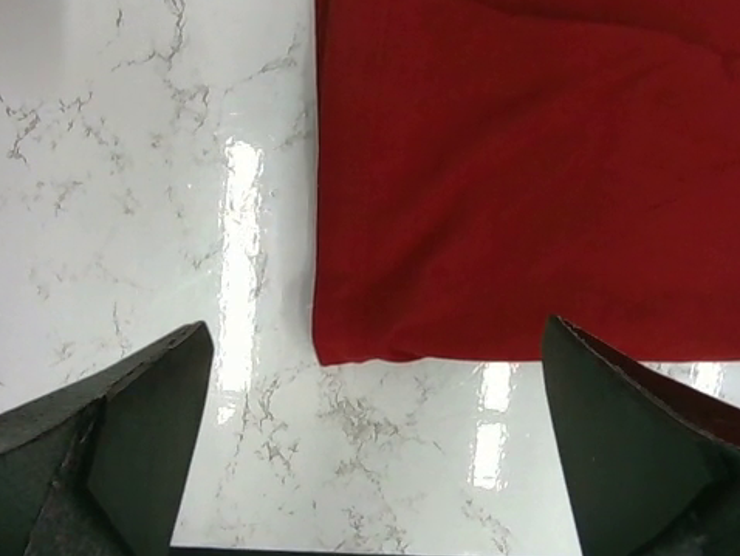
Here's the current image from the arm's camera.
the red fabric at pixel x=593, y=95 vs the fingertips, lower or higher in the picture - Higher.
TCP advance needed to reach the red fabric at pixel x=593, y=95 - 0.155 m.
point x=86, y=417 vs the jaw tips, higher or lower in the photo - Lower.
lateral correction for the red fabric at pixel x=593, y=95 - Right: 0.100 m.
